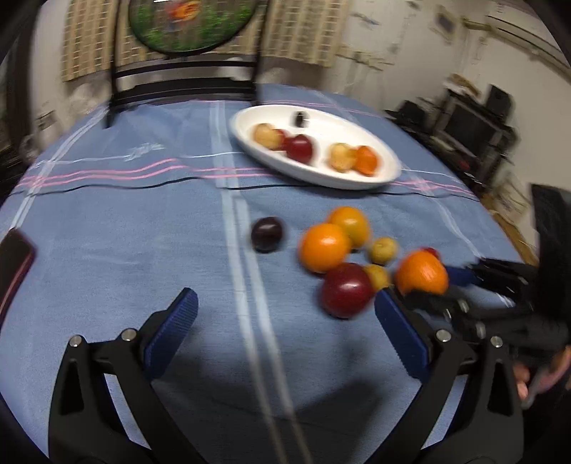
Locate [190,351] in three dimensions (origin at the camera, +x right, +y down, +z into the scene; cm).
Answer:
(-5.9, 7.7, 11.0)

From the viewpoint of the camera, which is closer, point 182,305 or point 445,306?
point 182,305

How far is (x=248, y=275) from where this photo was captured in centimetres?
16.1

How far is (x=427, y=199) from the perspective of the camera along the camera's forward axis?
29.5 cm

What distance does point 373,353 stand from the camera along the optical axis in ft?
0.422

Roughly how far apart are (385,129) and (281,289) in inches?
20.31

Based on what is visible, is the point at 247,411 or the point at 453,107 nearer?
the point at 247,411

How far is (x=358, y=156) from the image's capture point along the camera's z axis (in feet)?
0.920

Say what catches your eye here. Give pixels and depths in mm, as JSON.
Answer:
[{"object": "red apple", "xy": [346, 289], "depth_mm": 133}, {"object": "dark chair", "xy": [182, 86], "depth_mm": 383}]

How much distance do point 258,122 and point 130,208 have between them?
0.247 m

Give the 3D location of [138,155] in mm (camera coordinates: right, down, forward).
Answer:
(-197, -95, 235)

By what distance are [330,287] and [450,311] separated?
0.291 feet

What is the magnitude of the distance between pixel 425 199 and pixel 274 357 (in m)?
0.312

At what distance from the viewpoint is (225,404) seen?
3.59 inches

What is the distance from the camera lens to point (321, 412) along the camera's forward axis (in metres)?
0.096

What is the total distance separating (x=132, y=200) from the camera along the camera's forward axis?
186 millimetres

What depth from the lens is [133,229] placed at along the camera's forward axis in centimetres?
16.5

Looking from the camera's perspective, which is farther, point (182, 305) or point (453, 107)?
point (453, 107)
